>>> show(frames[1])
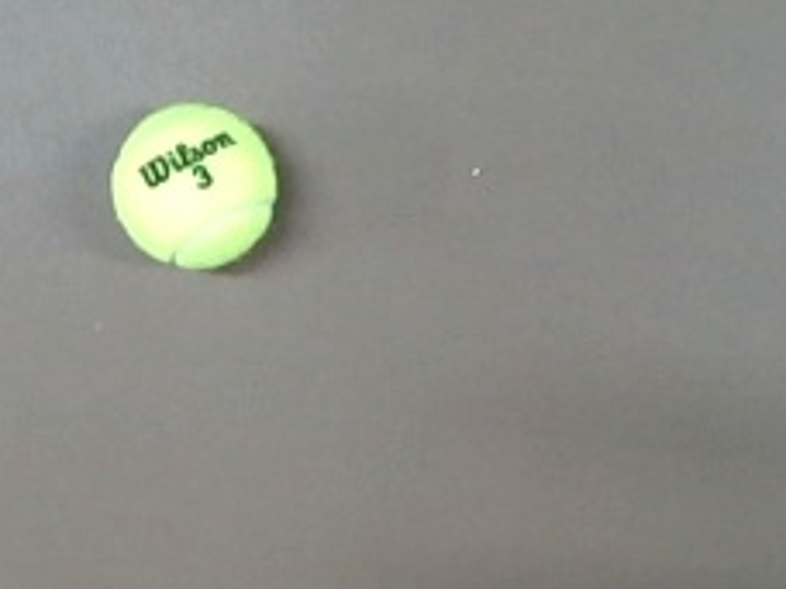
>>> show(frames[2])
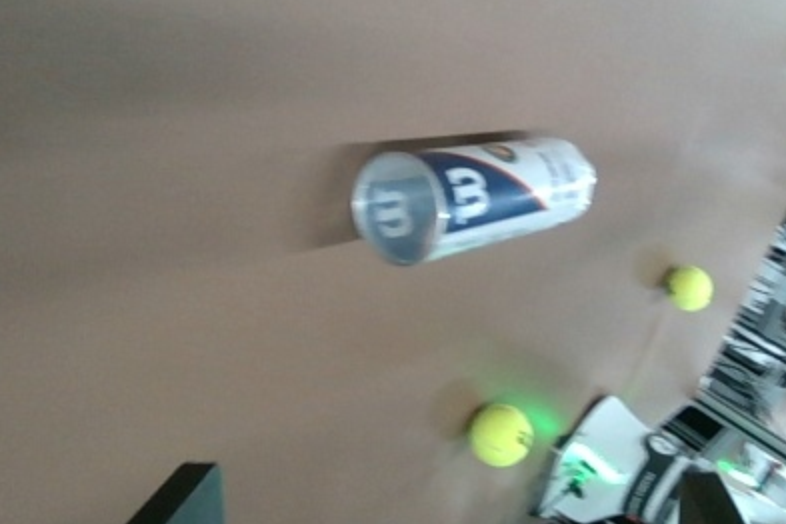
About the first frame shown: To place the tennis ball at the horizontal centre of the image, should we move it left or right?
right

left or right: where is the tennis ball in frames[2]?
right

